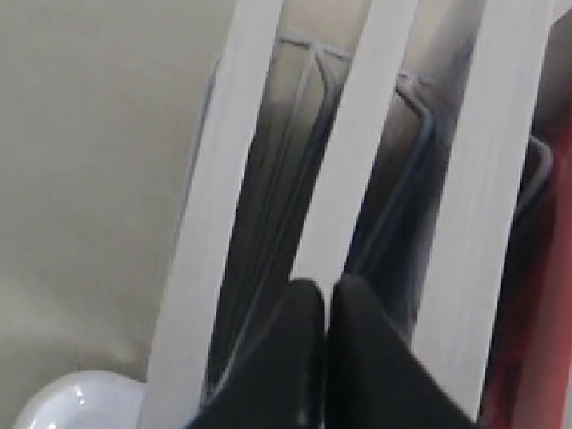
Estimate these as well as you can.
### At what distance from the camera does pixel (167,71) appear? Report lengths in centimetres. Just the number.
38.4

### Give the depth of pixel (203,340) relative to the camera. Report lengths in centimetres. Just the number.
15.1

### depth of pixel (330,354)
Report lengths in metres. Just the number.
0.101

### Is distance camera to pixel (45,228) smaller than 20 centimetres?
No.

